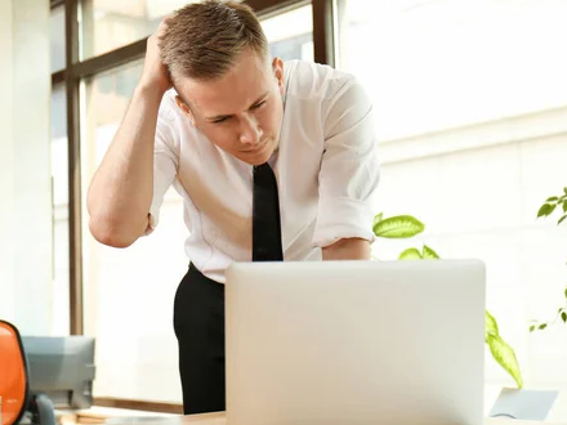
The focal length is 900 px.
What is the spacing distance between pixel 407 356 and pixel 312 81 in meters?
0.90

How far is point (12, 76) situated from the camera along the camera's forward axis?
198 inches

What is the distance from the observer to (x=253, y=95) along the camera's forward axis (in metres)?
1.48

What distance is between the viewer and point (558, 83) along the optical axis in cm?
336

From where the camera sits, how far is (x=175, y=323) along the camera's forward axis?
1850 mm

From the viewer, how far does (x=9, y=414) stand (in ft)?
10.4

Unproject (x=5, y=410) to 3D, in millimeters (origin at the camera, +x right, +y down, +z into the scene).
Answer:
(-990, 705, 3180)

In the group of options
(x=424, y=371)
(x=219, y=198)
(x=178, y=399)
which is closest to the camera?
(x=424, y=371)

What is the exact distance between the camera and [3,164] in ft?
16.3

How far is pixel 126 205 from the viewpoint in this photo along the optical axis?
1710 mm

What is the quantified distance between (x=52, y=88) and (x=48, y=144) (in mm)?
425

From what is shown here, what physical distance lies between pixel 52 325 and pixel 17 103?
1355mm

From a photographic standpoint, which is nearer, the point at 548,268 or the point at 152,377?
the point at 548,268

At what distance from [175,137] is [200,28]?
44cm

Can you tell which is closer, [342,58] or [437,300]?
[437,300]

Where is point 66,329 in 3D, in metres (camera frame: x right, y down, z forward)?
(-1.33, 0.72, 5.49)

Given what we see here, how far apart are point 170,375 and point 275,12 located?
2028 mm

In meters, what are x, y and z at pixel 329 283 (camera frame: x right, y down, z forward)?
(0.05, 0.08, 1.00)

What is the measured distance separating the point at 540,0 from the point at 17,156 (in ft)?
10.4

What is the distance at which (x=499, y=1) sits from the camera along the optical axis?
3.53 meters

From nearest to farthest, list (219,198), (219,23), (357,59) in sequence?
(219,23)
(219,198)
(357,59)

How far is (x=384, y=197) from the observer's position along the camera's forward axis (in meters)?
3.88

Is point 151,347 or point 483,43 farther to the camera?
point 151,347
